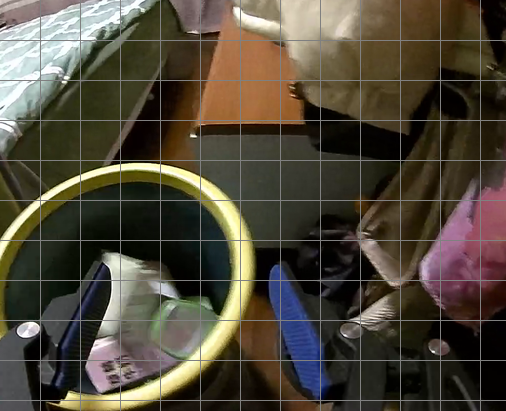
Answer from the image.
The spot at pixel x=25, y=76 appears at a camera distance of 79.5cm.
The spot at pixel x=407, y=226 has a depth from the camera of 24.2cm.
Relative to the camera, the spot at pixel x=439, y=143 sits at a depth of 20.2cm.
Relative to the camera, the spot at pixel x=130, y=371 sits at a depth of 26.2cm.
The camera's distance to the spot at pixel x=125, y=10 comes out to 127.7cm.
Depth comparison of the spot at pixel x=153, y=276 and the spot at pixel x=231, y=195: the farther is the spot at pixel x=231, y=195.
